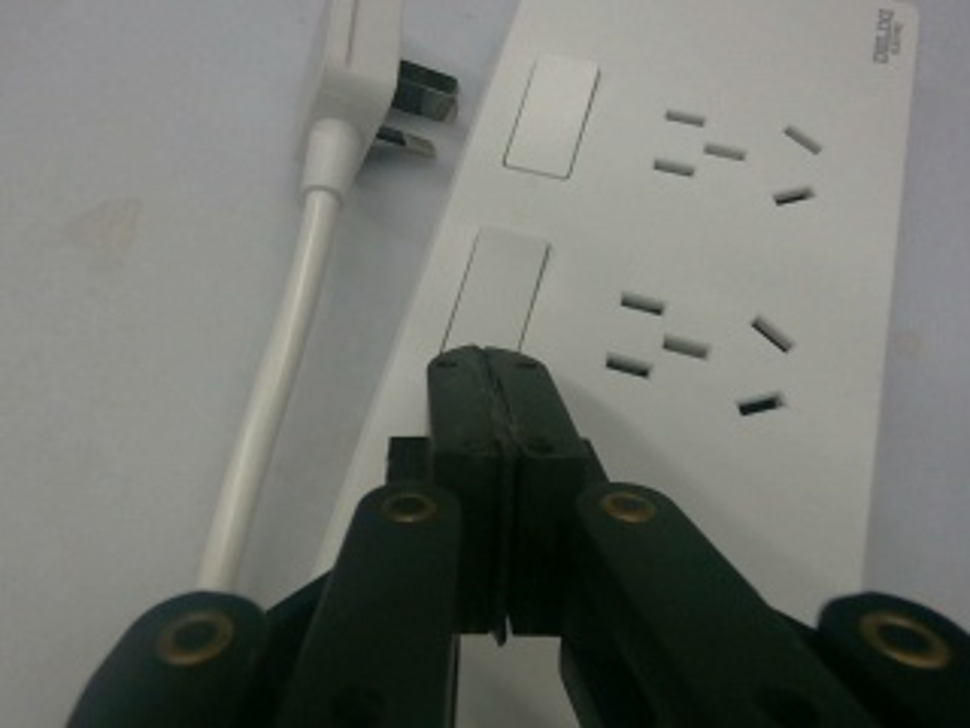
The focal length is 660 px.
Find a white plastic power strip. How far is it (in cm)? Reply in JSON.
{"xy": [668, 238], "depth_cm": 12.7}
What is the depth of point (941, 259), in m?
0.146
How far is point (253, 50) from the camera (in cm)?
18.6
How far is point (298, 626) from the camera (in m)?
0.066
